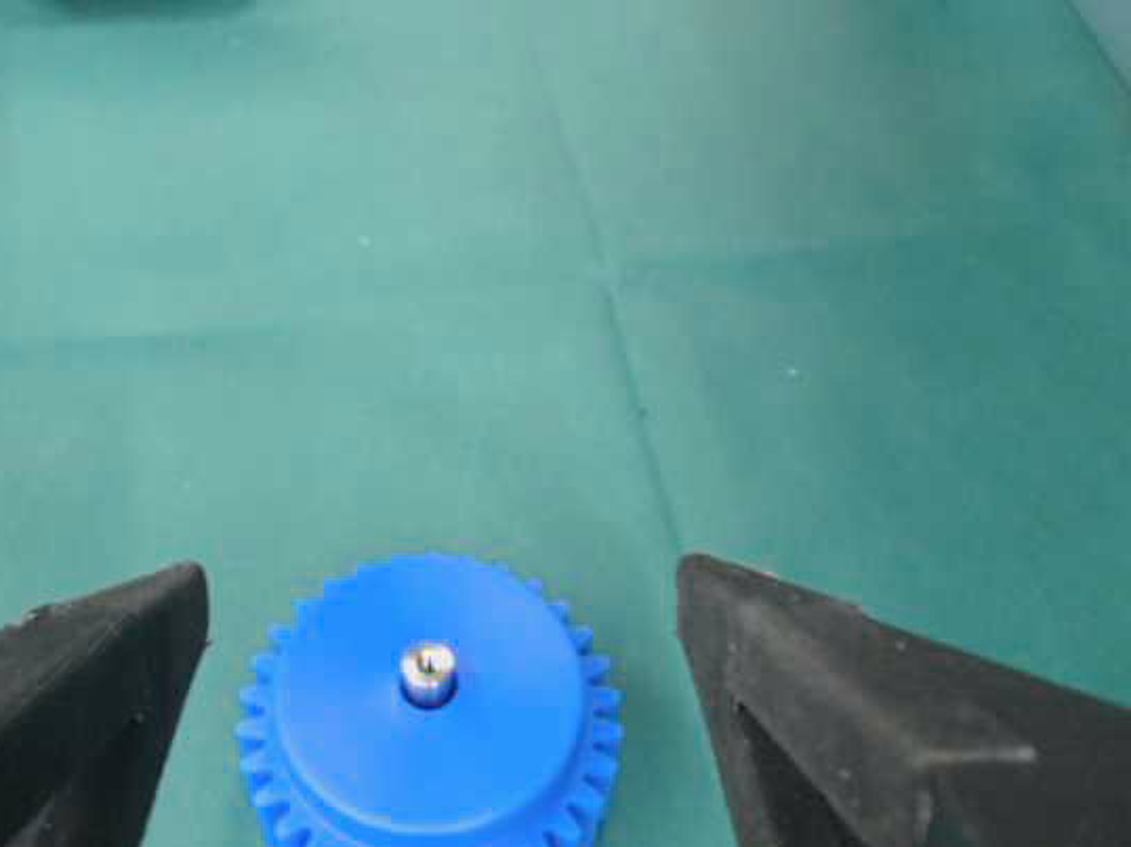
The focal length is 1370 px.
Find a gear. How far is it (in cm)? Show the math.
Position in the image: (427, 747)
Edge pixels: (239, 726), (617, 768)
Span in pixels = sqrt((617 - 239)^2 + (768 - 726)^2) = 380 px
Real span ≈ 8.3 cm
Depth = focal length * real span / span in pixels = 1370 * 8.3 / 380 = 29.9 cm
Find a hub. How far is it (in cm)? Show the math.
Position in the image: (427, 673)
Edge pixels: (428, 642), (428, 709)
Span in pixels = 709 - 642 = 67 px
Real span ≈ 1.5 cm
Depth = focal length * real span / span in pixels = 1370 * 1.5 / 67 = 30.7 cm
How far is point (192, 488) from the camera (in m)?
0.38
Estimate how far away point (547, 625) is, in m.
0.31
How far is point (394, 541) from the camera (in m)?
0.37
